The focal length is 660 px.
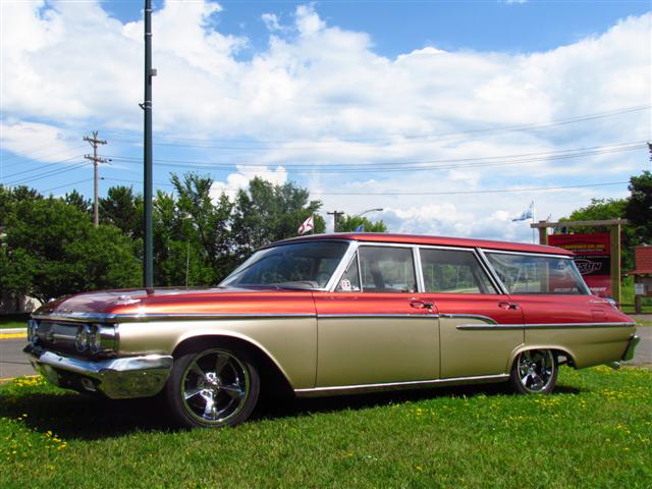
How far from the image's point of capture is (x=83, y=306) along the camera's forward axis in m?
4.70

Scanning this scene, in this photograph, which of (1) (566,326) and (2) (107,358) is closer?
(2) (107,358)

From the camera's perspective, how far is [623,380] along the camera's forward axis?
8219 millimetres

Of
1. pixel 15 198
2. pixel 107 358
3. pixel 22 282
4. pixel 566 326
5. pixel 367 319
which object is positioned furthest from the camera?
pixel 15 198

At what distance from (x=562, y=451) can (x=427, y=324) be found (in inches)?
69.6

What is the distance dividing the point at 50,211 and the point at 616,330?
3453 cm

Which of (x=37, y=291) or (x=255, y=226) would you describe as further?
(x=255, y=226)

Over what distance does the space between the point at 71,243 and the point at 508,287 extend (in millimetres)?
33429

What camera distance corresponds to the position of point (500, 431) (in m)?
4.79

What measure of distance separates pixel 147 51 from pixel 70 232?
26691mm

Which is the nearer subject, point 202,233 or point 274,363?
point 274,363

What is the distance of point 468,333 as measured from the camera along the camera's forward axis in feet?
19.8

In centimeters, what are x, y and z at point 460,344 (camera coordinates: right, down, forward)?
(122, 91, 598)

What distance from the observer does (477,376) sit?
6129 millimetres

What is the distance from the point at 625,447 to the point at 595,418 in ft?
3.46

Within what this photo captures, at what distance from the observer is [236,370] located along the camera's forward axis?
16.1 ft

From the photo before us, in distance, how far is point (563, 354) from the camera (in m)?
6.83

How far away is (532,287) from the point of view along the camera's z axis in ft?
22.8

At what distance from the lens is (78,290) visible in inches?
1415

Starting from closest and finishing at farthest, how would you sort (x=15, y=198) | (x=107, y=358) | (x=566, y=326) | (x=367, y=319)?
(x=107, y=358), (x=367, y=319), (x=566, y=326), (x=15, y=198)

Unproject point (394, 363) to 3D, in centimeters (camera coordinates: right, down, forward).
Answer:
(58, 100, 554)

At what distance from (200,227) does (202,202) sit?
2388 millimetres

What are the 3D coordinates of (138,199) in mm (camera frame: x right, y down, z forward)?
(-19236, -4640, 67500)
